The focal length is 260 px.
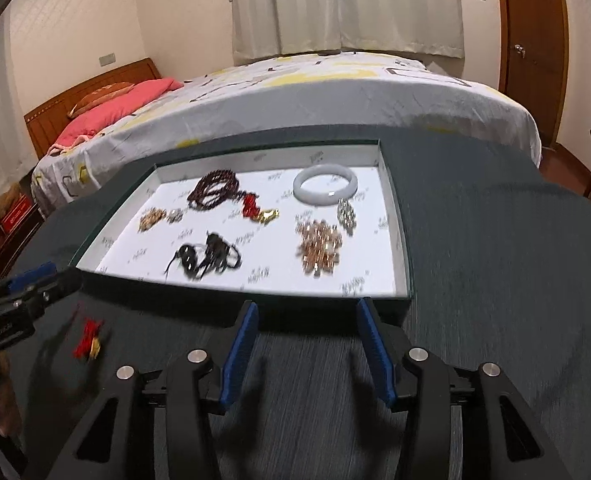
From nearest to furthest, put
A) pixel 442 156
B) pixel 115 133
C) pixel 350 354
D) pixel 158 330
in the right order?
pixel 350 354
pixel 158 330
pixel 442 156
pixel 115 133

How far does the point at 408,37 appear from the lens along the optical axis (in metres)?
1.17

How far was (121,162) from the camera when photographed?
0.63 metres

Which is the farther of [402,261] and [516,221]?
[516,221]

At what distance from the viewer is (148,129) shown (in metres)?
0.57

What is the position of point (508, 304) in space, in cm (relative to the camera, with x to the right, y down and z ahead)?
(15.6, 4.8, 13.6)

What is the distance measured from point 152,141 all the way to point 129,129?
11.4cm

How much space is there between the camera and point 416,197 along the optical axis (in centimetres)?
24.0

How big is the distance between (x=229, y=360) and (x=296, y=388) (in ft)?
0.25

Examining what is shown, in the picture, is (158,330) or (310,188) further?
(310,188)

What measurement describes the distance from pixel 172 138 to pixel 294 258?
553mm

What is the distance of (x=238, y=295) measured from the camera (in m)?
0.15

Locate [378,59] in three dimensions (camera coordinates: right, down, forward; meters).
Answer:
(0.390, -0.879, 0.969)

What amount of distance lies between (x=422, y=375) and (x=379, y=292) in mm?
109

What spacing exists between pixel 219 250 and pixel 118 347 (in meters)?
0.13

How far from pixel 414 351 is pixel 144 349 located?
0.614ft

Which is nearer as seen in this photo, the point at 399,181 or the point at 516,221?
the point at 516,221

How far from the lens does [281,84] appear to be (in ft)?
1.52

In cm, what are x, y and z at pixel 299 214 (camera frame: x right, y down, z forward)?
(0.4, -2.5, 24.4)

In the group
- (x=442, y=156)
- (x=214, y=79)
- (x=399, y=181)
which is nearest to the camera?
(x=399, y=181)

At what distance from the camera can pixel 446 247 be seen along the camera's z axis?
18.6cm

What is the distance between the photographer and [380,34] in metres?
1.21

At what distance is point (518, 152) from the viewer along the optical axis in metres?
0.33
